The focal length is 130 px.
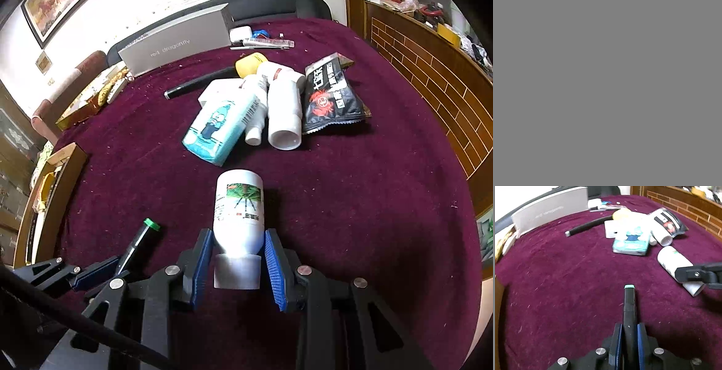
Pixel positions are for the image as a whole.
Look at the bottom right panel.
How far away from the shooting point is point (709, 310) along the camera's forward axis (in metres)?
0.122

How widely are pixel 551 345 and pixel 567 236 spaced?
0.249 meters

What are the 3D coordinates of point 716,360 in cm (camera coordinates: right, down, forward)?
(12.1, 9.1, 7.6)

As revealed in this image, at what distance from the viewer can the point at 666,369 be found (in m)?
0.049

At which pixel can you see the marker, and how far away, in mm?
[630,309], 125 mm

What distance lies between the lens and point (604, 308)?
5.67 inches

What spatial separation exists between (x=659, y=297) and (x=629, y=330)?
2.56 inches

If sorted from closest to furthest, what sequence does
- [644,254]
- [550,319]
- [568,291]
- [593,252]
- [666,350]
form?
[666,350], [550,319], [568,291], [644,254], [593,252]

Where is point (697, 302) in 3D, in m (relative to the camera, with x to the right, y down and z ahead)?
(0.118, 0.030, 0.134)

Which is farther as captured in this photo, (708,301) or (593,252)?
(593,252)

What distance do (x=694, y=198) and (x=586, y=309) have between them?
1.032 metres

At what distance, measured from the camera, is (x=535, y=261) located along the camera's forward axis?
0.232m

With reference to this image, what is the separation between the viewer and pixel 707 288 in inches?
5.79

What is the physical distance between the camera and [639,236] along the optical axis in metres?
0.202

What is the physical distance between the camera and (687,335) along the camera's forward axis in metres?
0.107

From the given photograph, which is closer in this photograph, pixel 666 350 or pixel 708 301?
pixel 666 350

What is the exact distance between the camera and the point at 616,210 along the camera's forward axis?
15.66 inches

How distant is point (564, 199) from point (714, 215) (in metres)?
0.901
